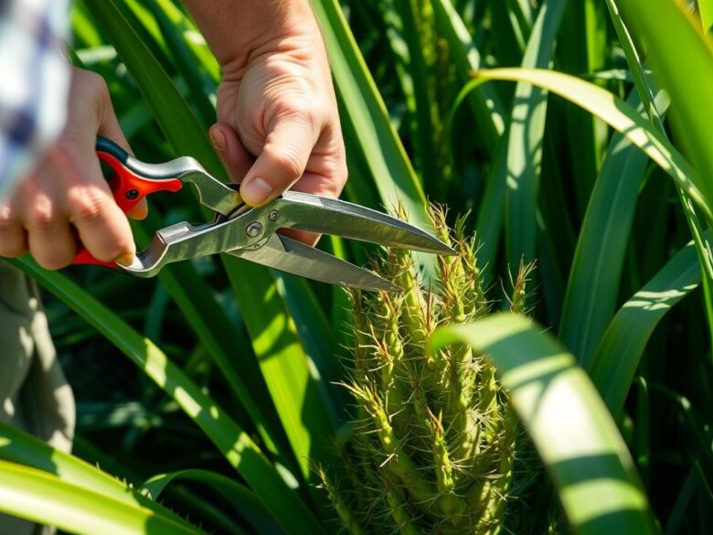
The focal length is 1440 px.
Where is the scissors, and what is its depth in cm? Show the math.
Location: (253, 224)
Opposite edges: (115, 198), (455, 252)
Apparent size = sqrt((455 - 115)**2 + (252 - 198)**2) = 344 px
Actual size ~ 20.2 cm
Depth = focal length * actual size / apparent size = 1440 * 20.2 / 344 = 84.6 cm
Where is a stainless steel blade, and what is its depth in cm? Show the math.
Location: (353, 223)
Opposite edges: (276, 202), (454, 251)
Apparent size = sqrt((454 - 276)**2 + (251 - 202)**2) = 185 px
Actual size ~ 10.9 cm
Depth = focal length * actual size / apparent size = 1440 * 10.9 / 185 = 84.8 cm
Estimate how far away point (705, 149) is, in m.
0.63
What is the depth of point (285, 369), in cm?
94.2
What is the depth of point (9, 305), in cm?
101.0
